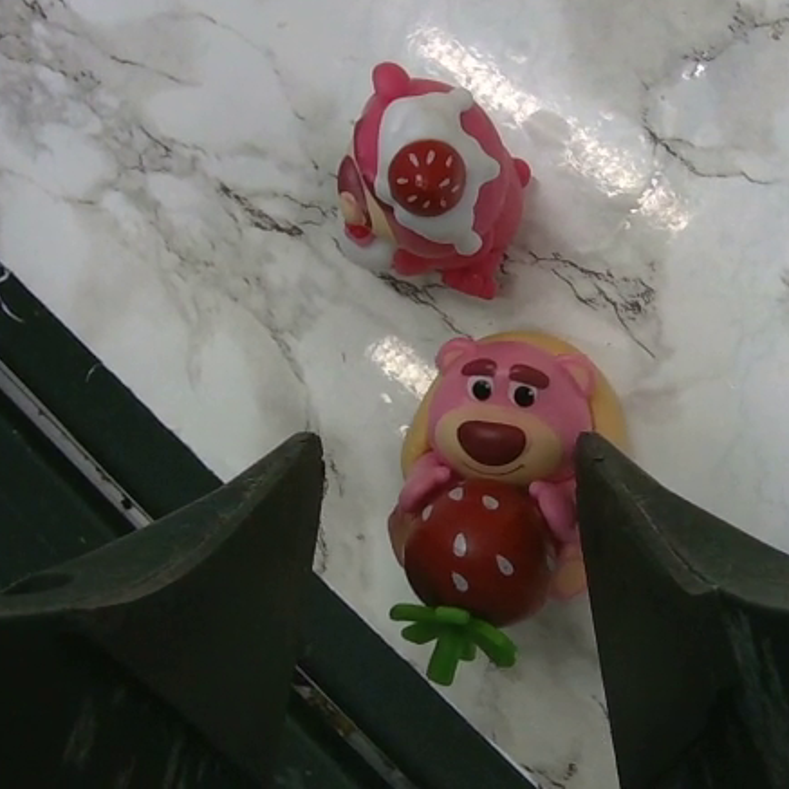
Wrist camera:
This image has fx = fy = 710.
Q1. How far ahead of your fingertips is the pink strawberry-topped bear figurine at (432, 185), counting only the way the gripper faces in inches?
A1. 0.8in

